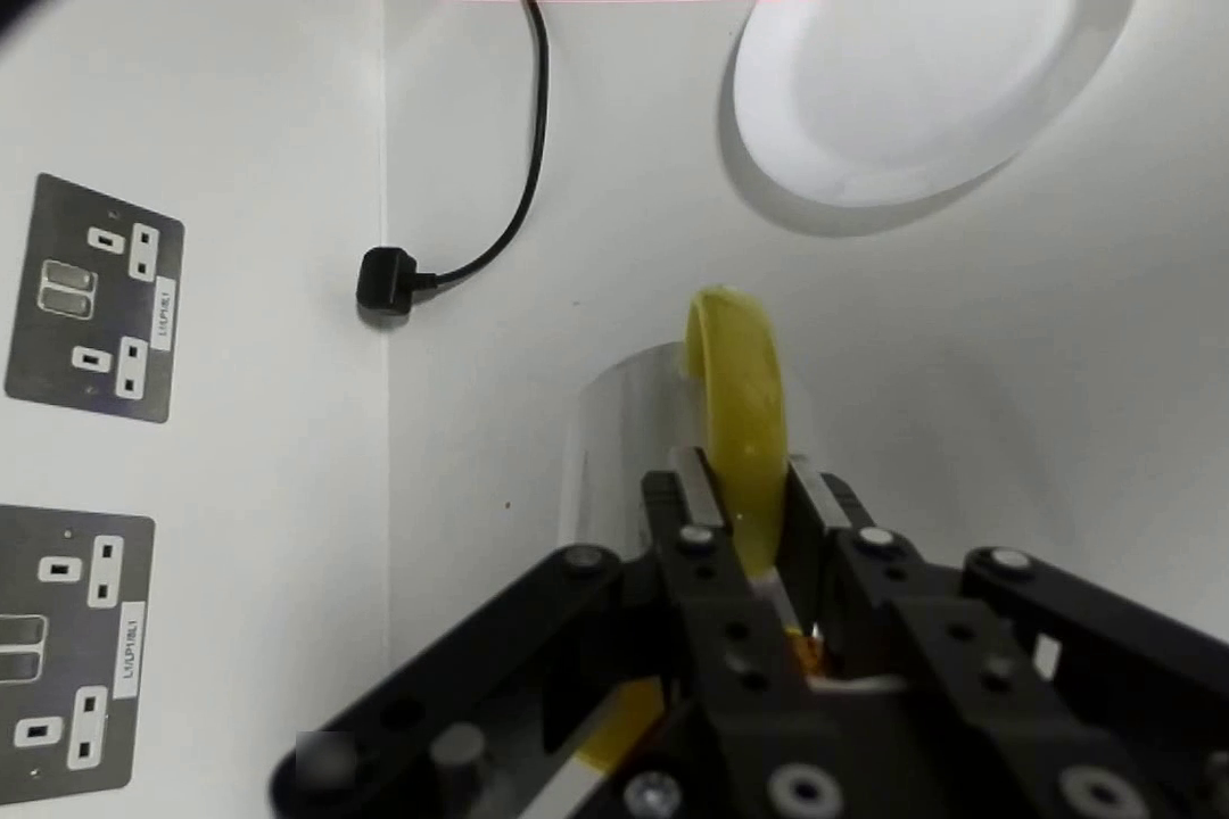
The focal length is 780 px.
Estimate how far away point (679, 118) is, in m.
0.482
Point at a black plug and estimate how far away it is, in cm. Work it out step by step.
Position in the image: (388, 280)
Opposite edges: (365, 310), (411, 256)
Apparent size = √((411 - 365)² + (310 - 256)²) = 71 px
True size ≈ 5.4 cm
Distance from the camera = focal length × true size / apparent size = 780 × 5.4 / 71 = 59.3 cm
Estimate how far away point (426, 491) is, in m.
0.567
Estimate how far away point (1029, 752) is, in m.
0.075
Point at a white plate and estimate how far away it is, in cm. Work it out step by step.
Position in the image: (895, 92)
Opposite edges: (735, 103), (1067, 103)
Apparent size = 1067 - 735 = 332 px
True size ≈ 16.5 cm
Distance from the camera = focal length × true size / apparent size = 780 × 16.5 / 332 = 38.8 cm
